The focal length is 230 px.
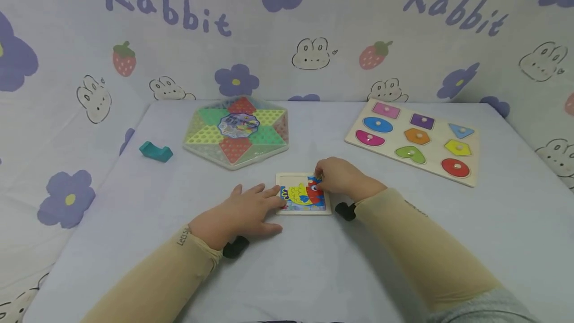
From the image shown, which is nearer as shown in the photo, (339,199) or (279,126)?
(339,199)

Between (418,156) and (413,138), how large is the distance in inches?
2.48

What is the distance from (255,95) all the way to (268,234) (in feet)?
1.491

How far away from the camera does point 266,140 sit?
57.5cm

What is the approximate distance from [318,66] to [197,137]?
371 mm

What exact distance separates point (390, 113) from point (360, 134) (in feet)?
0.445

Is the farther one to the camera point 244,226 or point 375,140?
point 375,140

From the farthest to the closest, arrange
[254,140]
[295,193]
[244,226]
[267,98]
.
[267,98]
[254,140]
[295,193]
[244,226]

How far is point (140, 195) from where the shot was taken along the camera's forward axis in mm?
479

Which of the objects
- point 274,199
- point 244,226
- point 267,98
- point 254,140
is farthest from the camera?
point 267,98

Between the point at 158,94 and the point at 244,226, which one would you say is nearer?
the point at 244,226

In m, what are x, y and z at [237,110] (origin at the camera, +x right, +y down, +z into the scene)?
(-0.124, -0.153, 0.646)

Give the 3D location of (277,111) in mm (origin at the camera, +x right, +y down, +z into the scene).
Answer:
(-13, -151, 648)

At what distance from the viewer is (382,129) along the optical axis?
614 mm

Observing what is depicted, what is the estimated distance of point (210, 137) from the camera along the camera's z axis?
1.893 ft

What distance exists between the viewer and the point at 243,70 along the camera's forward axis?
624 millimetres

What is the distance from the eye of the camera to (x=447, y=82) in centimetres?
66.1

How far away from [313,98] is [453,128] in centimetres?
39.0

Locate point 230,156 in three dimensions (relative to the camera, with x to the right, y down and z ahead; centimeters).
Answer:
(-11.9, -1.0, 53.6)

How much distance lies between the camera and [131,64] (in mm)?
580

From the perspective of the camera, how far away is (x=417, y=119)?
2.118ft

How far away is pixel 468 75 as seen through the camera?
65.7cm

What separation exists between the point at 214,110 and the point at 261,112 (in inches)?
5.15
